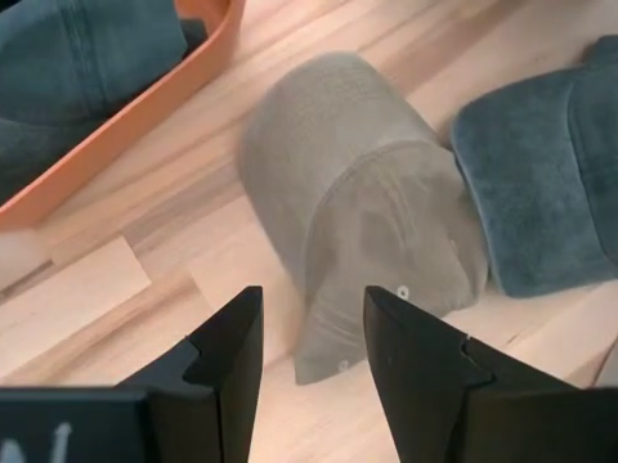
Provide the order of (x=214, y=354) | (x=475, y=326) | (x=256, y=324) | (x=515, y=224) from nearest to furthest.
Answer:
(x=214, y=354) < (x=256, y=324) < (x=515, y=224) < (x=475, y=326)

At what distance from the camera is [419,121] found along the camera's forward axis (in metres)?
0.30

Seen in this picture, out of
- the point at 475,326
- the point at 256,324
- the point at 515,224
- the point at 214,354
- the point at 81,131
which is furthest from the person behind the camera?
the point at 475,326

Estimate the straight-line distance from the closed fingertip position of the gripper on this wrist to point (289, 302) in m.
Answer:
0.20

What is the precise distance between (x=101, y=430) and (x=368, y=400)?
0.30 metres

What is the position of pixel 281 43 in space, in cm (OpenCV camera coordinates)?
(-2.2, -14.5, 31.9)

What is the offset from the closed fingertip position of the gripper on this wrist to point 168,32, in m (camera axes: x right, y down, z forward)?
(-0.077, -0.127, 0.108)

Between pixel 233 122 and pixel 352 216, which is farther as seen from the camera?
pixel 233 122

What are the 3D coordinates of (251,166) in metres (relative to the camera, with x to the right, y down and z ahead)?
(-0.041, -0.046, 0.296)

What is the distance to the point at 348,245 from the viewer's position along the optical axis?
24.9 centimetres

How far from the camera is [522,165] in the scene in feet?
0.94

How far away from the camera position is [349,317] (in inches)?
9.62

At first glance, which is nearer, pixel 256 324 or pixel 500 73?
pixel 256 324

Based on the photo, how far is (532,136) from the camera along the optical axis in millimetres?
291

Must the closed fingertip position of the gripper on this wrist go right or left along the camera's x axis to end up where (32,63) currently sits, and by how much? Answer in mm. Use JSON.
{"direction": "left", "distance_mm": 131}

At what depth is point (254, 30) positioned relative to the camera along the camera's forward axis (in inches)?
12.48

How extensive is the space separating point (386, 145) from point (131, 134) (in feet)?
0.55

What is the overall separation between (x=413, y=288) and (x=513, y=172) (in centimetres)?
10.5

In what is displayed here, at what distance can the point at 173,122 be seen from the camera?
30.2 centimetres

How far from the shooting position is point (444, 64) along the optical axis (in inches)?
13.29

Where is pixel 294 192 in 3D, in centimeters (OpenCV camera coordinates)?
(-1.1, -2.6, 28.1)

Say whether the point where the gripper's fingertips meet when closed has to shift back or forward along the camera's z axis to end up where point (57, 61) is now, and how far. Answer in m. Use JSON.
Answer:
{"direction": "forward", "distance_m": 0.080}

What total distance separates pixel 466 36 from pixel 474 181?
141 millimetres

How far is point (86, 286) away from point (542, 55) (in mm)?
396

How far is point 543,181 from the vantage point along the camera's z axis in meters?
0.28

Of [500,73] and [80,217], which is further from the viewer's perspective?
[500,73]

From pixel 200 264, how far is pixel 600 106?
0.29 metres
